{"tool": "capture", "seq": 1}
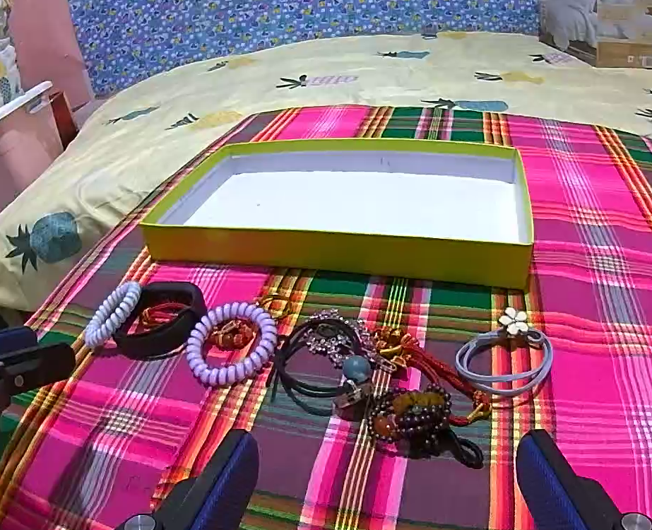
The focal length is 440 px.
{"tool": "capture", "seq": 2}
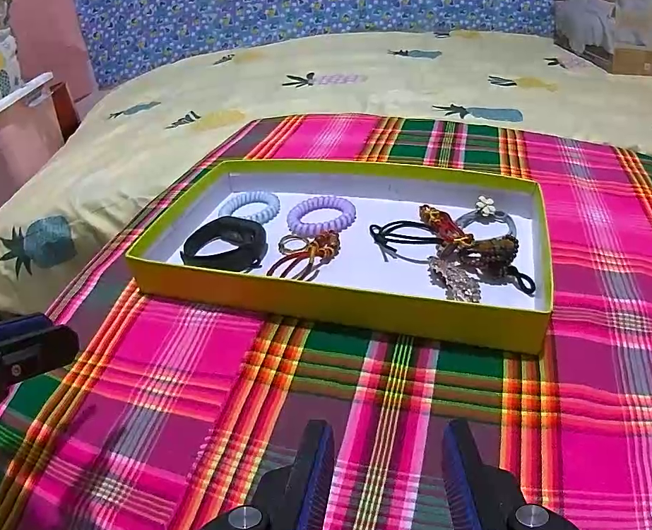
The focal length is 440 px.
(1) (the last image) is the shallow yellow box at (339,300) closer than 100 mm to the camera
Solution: no
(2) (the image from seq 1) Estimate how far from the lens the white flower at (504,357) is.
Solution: ~210 mm
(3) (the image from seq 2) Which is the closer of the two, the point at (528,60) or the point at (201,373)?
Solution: the point at (201,373)
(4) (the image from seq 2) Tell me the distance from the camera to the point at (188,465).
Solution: ~194 mm
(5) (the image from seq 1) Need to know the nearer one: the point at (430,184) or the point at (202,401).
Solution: the point at (202,401)
